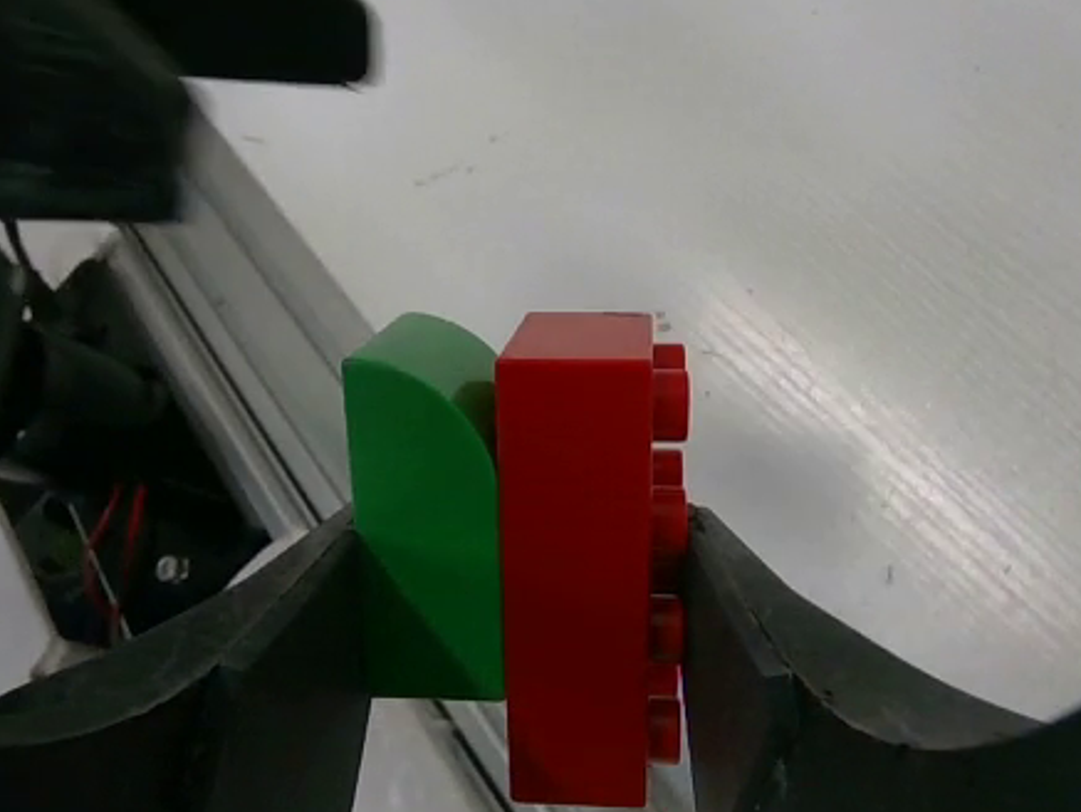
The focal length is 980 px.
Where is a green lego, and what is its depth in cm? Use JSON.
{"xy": [421, 384], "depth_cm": 12.2}
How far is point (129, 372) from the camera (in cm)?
41.8
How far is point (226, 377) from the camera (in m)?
0.429
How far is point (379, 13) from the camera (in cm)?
45.5
